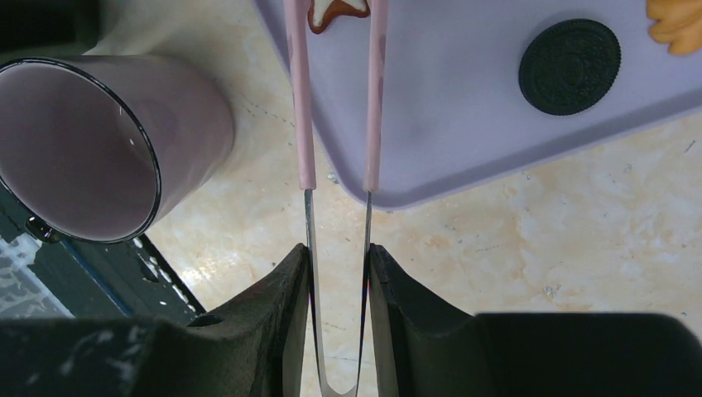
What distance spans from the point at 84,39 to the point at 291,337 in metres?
0.22

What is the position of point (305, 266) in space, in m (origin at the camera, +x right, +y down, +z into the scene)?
(-0.016, 0.022, 0.120)

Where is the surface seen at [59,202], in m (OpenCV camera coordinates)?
(-0.152, 0.001, 0.184)

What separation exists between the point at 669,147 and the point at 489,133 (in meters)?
0.10

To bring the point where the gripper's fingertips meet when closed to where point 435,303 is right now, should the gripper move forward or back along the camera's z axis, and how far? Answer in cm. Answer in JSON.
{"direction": "back", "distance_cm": 6.5}

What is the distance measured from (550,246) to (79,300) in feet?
1.29

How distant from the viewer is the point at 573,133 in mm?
202

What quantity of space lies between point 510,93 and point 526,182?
0.189 ft

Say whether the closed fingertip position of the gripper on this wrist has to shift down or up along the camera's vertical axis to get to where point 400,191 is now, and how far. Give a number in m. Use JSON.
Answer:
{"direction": "up", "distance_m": 0.027}

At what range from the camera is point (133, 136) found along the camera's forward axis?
9.26 inches

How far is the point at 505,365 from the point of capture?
0.104 ft

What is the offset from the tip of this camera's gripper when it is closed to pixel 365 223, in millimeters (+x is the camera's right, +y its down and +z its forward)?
(14, -5, 93)

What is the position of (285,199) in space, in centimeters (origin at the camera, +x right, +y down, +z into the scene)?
(-4.7, -0.1, 25.3)

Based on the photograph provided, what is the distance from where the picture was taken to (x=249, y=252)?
0.909 feet

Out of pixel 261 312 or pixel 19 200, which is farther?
pixel 19 200

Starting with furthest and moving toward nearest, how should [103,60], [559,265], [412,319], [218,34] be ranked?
[559,265]
[218,34]
[103,60]
[412,319]

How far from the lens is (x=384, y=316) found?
0.09 m

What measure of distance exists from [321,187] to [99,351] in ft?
0.70

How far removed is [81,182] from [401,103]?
185 millimetres

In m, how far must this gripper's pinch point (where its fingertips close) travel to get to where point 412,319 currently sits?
0.08

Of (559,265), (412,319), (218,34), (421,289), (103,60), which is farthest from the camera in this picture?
(559,265)

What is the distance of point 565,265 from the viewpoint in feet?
0.79

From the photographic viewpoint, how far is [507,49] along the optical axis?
0.19 metres

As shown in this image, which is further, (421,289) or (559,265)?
(559,265)

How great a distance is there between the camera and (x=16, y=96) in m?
0.16

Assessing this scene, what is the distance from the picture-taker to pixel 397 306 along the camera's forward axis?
82 mm

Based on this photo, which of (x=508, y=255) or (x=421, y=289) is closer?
(x=421, y=289)
